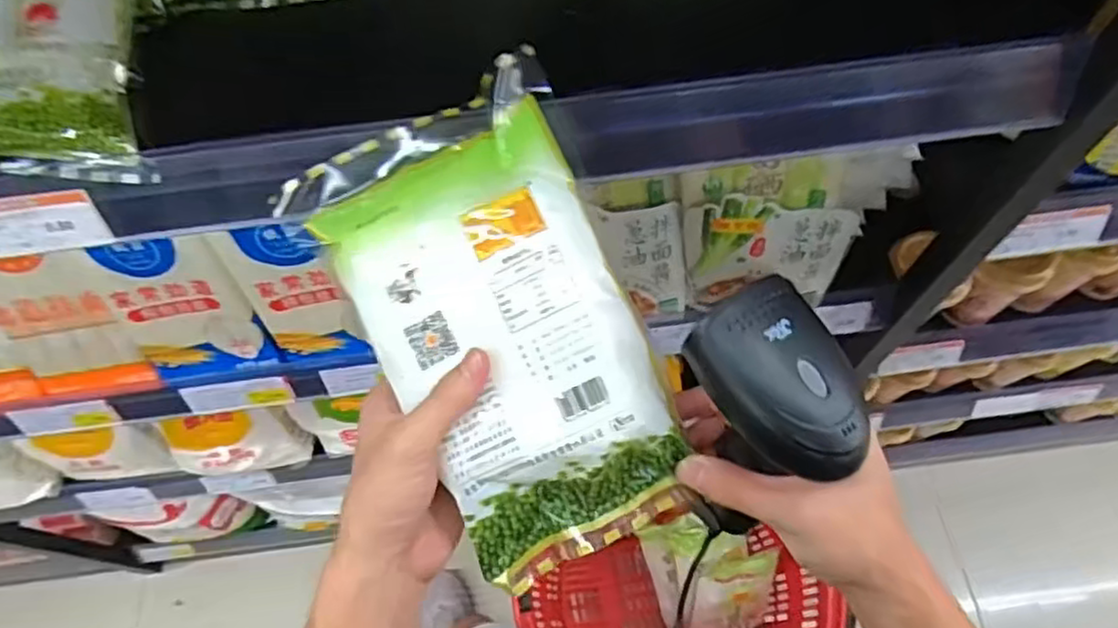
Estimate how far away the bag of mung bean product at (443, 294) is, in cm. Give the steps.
Edge pixels: (401, 126), (634, 530)
Physical size ≈ 24.2 cm
Size in pixels = sqrt((634 - 401)^2 + (530 - 126)^2) = 466 px
Focal length ≈ 700 px
Distance from the camera = focal length * physical size / size in pixels = 700 * 24.2 / 466 = 36.4 cm
